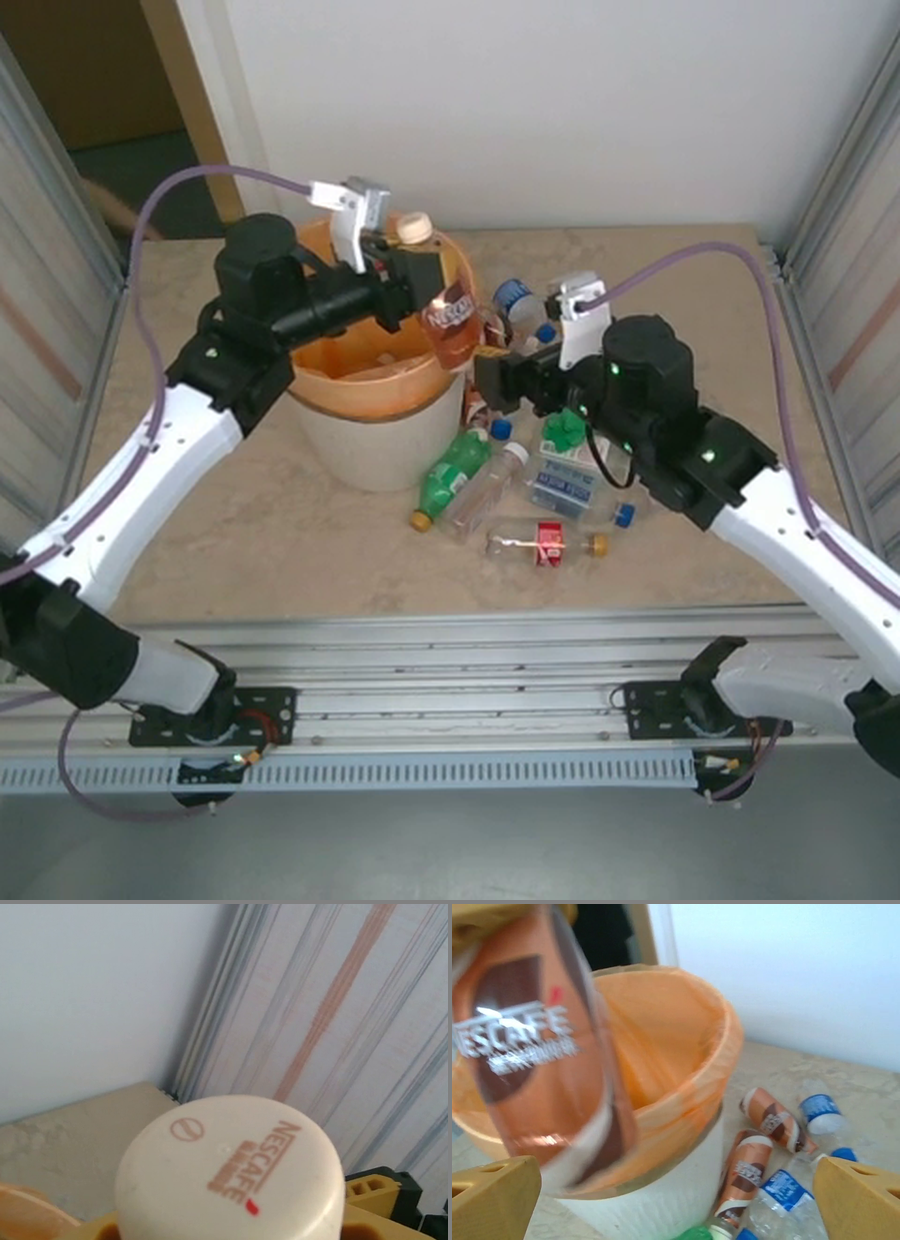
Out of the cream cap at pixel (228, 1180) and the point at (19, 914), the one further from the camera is the point at (19, 914).
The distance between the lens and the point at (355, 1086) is 680 mm.
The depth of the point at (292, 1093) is 761 mm.
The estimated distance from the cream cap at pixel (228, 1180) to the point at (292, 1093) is 731 mm.
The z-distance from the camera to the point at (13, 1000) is 518 mm.
